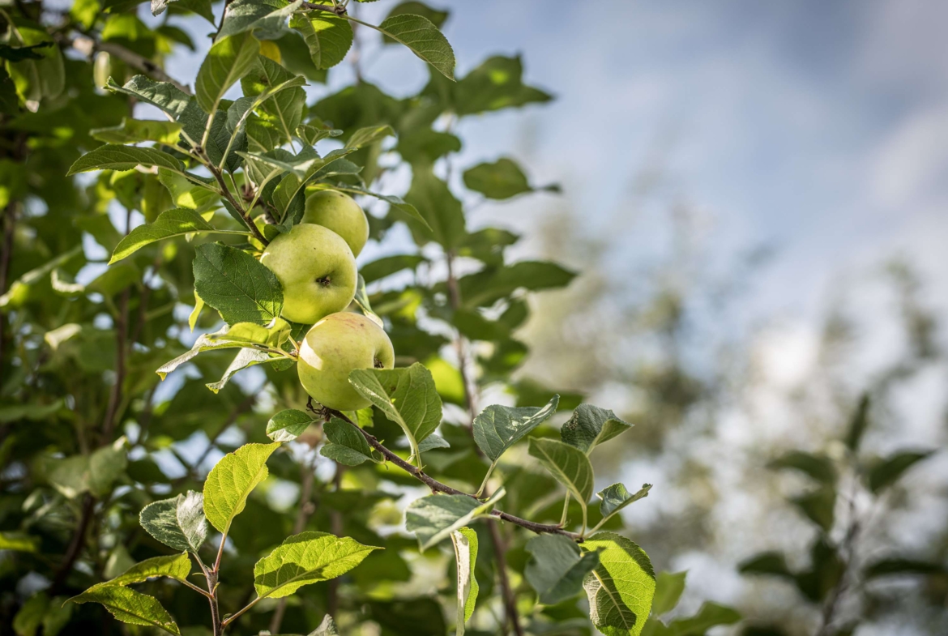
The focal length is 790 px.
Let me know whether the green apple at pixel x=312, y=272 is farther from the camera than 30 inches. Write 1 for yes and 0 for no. 0
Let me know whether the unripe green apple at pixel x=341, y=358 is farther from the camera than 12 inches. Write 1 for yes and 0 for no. 1
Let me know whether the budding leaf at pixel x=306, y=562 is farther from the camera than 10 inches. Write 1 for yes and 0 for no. 1
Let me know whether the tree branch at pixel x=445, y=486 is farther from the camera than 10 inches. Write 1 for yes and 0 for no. 1
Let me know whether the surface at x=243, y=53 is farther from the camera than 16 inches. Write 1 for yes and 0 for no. 1
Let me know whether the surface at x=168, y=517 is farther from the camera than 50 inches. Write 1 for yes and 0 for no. 0
